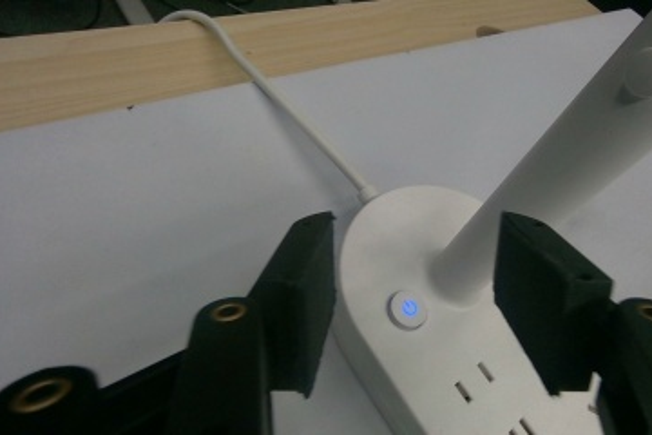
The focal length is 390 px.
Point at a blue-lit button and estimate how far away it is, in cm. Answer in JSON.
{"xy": [408, 314], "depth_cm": 15.2}
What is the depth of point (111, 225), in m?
0.170
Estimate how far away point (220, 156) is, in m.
0.205
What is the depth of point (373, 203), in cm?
17.9
